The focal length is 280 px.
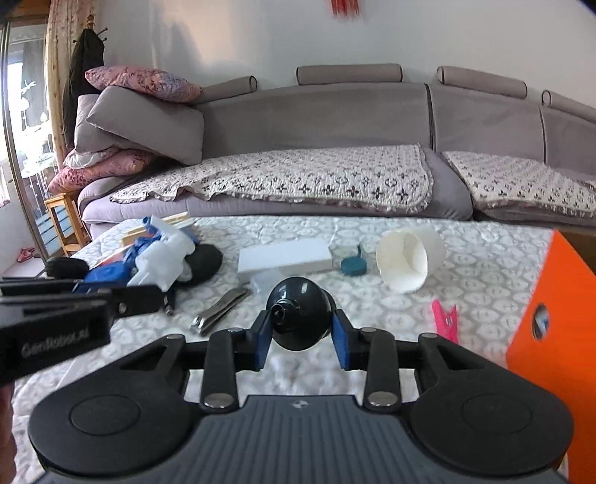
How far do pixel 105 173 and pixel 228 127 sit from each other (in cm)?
74.0

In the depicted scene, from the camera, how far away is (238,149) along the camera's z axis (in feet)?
4.884

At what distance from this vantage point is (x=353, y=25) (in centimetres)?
109.3

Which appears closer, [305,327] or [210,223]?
[305,327]

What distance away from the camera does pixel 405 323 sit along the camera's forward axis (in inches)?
8.41

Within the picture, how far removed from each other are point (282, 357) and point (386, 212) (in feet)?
1.984

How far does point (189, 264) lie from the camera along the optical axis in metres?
0.281

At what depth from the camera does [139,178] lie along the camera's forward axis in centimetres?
121.4

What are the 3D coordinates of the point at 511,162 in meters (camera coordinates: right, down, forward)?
(0.926, -0.414, 0.931)

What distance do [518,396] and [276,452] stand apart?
0.058m

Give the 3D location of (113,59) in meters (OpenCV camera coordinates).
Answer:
(-1.483, -1.530, 1.362)

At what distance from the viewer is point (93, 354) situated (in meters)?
0.199

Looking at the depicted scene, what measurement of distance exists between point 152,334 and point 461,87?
5.289 ft

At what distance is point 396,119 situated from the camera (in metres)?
1.233

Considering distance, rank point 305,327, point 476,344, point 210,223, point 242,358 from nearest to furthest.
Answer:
point 242,358
point 305,327
point 476,344
point 210,223

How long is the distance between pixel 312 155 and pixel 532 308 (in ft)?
3.589

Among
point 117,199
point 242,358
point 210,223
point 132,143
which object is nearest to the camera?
point 242,358

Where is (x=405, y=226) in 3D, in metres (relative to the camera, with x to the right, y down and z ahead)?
(0.135, -0.038, 0.353)

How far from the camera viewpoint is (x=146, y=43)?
1288mm

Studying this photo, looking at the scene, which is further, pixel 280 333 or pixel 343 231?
pixel 343 231

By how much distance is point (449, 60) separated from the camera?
3.499 ft

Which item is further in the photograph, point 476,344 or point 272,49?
point 272,49

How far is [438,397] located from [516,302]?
232 mm
